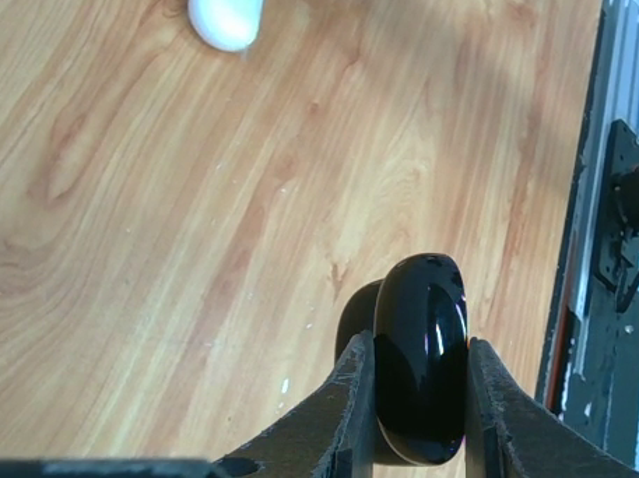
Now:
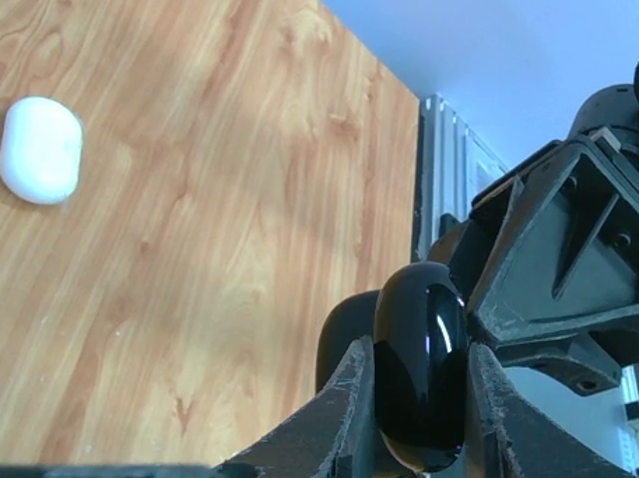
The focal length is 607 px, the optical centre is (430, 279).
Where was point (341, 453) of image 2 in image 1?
on the gripper
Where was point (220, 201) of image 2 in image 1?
[390, 73]
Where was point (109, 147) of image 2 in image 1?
[289, 2]
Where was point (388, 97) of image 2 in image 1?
out of view
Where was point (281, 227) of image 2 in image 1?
[447, 108]
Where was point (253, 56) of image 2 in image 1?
out of view
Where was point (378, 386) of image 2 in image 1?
on the gripper
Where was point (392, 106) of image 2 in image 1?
out of view
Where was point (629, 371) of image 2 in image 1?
out of view
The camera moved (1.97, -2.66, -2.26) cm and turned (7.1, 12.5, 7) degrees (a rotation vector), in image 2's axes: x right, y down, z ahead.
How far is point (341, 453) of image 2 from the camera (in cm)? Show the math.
Match in image 1: it moves with the camera, so can't triangulate
Estimated depth ≈ 8.3 cm
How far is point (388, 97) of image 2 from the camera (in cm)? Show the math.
Match in image 1: out of view, so can't triangulate
Estimated depth ≈ 73.3 cm
